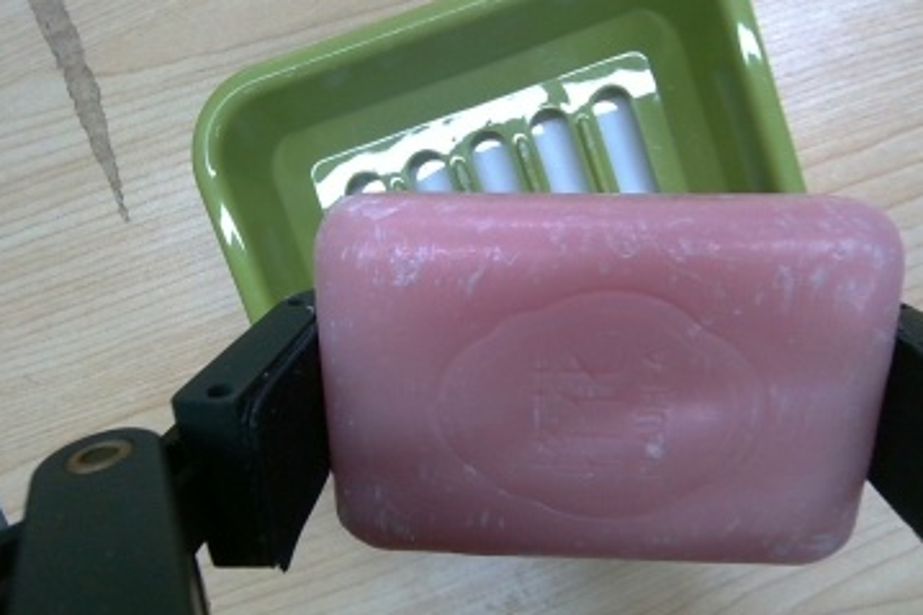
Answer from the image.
Prompt: the pink soap bar, width
Report lengths in inches. Format: JSON
Response: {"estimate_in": 1.8}

Prompt: How long do you think the pink soap bar is, in inches? Format: JSON
Response: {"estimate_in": 2.6}

Prompt: How far away does the pink soap bar sit from the point where this was shot, in inches? Format: JSON
Response: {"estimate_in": 2.5}

